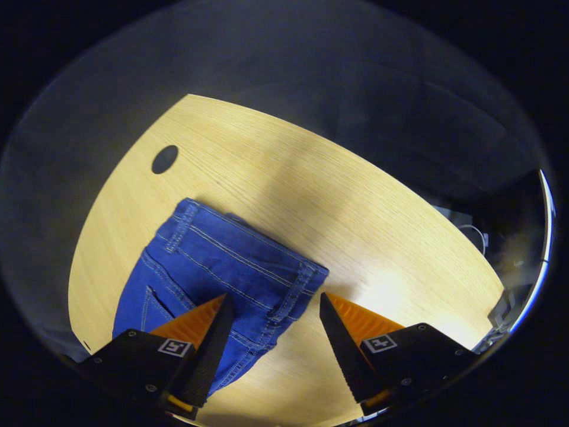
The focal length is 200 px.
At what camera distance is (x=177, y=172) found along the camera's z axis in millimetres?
247

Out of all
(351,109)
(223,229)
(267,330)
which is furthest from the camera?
(351,109)

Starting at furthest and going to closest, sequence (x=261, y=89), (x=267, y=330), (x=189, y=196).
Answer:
(x=261, y=89), (x=189, y=196), (x=267, y=330)

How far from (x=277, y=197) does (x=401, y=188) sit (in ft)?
0.50

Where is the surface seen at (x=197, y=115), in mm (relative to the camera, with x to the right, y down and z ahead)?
(-161, -213, 290)

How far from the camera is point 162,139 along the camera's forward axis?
0.28 meters

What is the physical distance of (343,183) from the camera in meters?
0.21

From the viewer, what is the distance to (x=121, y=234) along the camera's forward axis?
0.754 ft

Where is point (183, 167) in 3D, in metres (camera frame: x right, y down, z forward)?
(-0.150, -0.080, 0.248)

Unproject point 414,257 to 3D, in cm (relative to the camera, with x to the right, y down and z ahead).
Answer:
(14.3, 5.3, 16.8)

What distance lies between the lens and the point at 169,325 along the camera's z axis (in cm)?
8.1

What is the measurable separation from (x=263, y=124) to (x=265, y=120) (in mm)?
14

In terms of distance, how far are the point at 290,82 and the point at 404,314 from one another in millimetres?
577

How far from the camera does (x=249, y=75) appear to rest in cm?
34.2

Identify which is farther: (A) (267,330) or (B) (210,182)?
(B) (210,182)

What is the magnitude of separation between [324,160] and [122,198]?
0.35 metres

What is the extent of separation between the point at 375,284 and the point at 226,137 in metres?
0.29

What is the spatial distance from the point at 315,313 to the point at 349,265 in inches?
2.49

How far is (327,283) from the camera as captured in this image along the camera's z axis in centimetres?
17.4

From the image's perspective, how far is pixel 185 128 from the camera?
0.925 ft

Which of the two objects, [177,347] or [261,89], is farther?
[261,89]

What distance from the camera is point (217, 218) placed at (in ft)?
0.62

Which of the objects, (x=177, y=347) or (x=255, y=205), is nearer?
(x=177, y=347)
